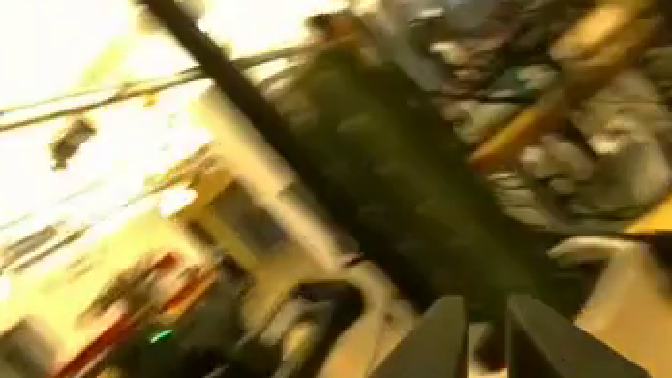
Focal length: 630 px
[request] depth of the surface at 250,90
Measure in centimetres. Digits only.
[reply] 57.4
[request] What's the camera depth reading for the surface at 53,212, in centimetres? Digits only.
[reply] 407.2
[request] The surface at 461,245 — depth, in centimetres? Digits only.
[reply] 37.8
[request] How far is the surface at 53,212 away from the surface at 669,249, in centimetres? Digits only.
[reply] 405.4
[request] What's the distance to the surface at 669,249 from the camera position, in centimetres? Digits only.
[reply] 53.1
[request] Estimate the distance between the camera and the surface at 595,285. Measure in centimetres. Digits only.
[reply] 37.5
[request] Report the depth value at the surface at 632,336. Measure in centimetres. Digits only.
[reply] 34.1
